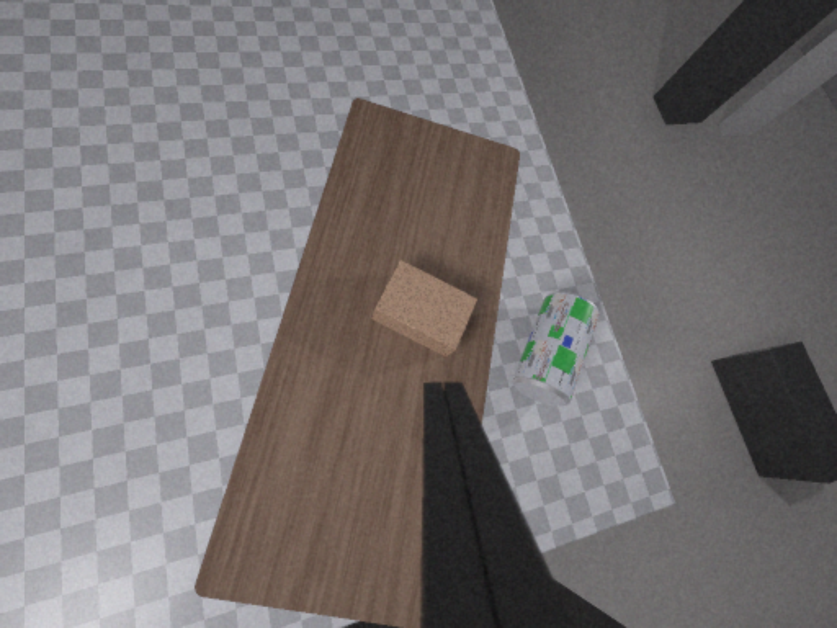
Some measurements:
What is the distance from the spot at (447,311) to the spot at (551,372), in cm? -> 12.9
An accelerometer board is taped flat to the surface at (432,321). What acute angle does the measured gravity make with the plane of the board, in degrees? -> 90
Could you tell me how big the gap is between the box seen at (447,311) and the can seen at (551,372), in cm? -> 7.6
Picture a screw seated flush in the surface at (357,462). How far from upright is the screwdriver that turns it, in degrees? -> 0
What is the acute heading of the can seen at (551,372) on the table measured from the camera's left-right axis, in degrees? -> 64
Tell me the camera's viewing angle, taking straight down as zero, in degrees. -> 20
